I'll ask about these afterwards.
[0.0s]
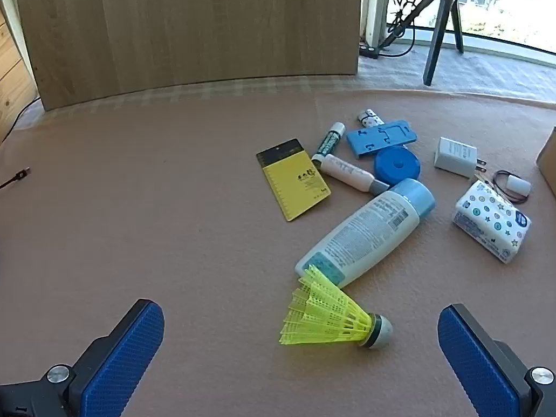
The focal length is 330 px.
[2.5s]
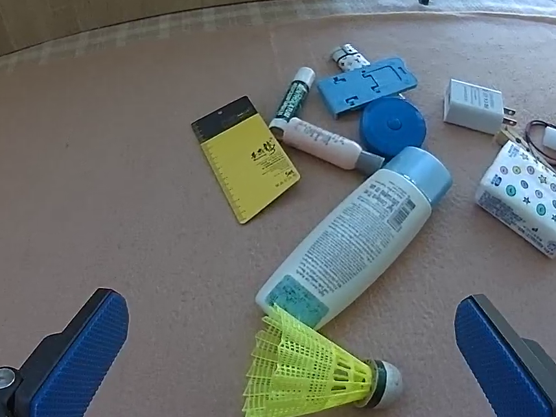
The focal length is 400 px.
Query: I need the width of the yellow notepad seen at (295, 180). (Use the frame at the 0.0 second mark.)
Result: About 51 millimeters.
